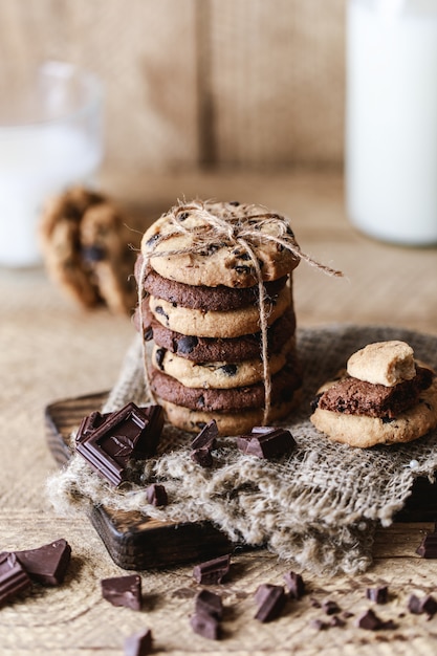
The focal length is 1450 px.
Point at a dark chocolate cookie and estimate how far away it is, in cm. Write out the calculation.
Location: (216, 345)
Edge pixels: (136, 328), (285, 341)
Apparent size = √((285 − 136)² + (341 − 328)²) = 150 px
True size ≈ 6.0 cm
Distance from the camera = focal length × true size ÷ apparent size = 1450 × 6.0 ÷ 150 = 58.0 cm
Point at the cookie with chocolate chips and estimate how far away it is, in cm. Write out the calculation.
Location: (215, 245)
Edge pixels: (141, 243), (295, 243)
Apparent size = 295 − 141 = 154 px
True size ≈ 6.1 cm
Distance from the camera = focal length × true size ÷ apparent size = 1450 × 6.1 ÷ 154 = 57.4 cm
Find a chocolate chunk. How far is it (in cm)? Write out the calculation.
Location: (122, 440)
Edge pixels: (90, 464), (161, 410)
Apparent size = √((161 − 90)² + (464 − 410)²) = 89 px
True size ≈ 3.6 cm
Distance from the camera = focal length × true size ÷ apparent size = 1450 × 3.6 ÷ 89 = 58.7 cm
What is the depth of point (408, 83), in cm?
76.6
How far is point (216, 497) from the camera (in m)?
0.563
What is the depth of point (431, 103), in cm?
76.8
